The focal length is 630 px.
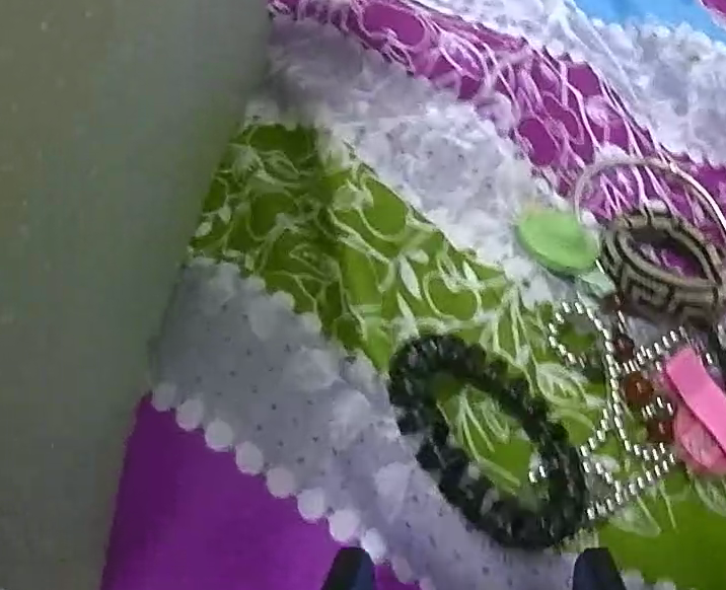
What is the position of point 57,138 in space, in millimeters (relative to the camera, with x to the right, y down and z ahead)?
(-45, -24, 83)

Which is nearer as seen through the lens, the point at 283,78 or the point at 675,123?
the point at 283,78

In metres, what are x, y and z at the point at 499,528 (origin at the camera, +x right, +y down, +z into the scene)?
(0.026, 0.045, 0.112)

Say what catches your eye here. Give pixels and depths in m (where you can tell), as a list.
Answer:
- green disc [556,241]: 0.167 m
- pink clip [713,409]: 0.137 m
- black-and-cream patterned band [667,267]
- ball chain [601,439]
- black coil bracelet [490,449]

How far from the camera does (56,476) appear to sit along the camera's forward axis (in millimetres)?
98

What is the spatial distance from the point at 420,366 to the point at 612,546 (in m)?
0.064

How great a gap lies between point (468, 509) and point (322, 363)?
50 millimetres

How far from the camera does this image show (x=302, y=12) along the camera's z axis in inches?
7.34

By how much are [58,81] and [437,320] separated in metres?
0.104

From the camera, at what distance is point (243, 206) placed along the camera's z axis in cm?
17.0

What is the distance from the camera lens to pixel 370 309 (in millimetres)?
142

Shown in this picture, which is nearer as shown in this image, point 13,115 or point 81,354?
point 13,115

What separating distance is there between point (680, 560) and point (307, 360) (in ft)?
0.343

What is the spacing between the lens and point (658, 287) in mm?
151

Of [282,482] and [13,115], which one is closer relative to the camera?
[13,115]

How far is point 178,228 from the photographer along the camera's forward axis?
0.150 m

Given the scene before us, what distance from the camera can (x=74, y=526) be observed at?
0.350 ft

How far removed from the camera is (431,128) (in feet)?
0.594
